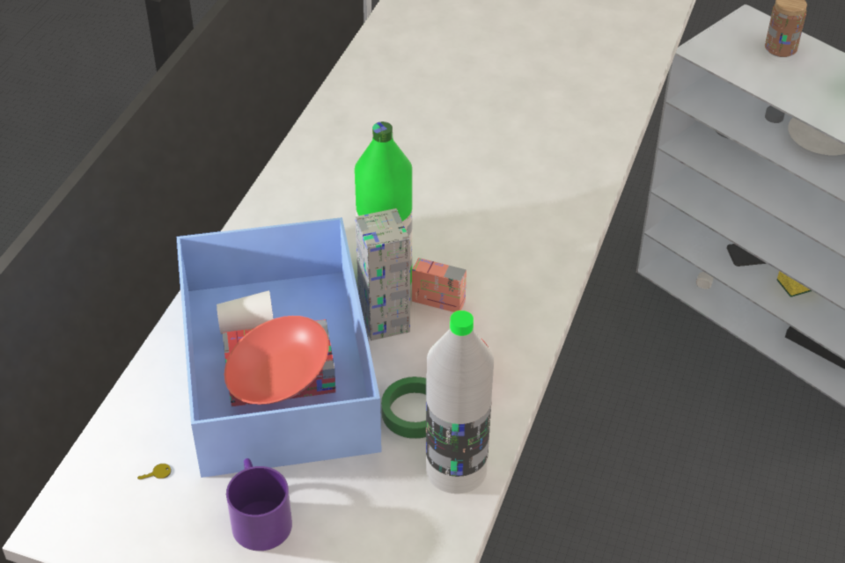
Q: Tell me the distance from the viewpoint to the mug at column 259, row 499. Answer in meters.
A: 1.87 m
Q: How far into the scene is the box at column 384, row 274, counting from the camera, in meters?
A: 2.00 m
Q: How much distance lies between the mug at column 259, row 499 and the bowl at column 276, row 360, point to point, in meters?
A: 0.21 m
Q: Could you estimate how far the surface at column 256, row 332 is from the camera, in meters?
A: 1.98 m
Q: With the bowl at column 276, row 360 as zero, what's the depth of the surface at column 667, row 26, in meters?
A: 0.75 m
Q: what is distance of the surface at column 319, row 63 to the camera
Answer in meters.
A: 3.05 m
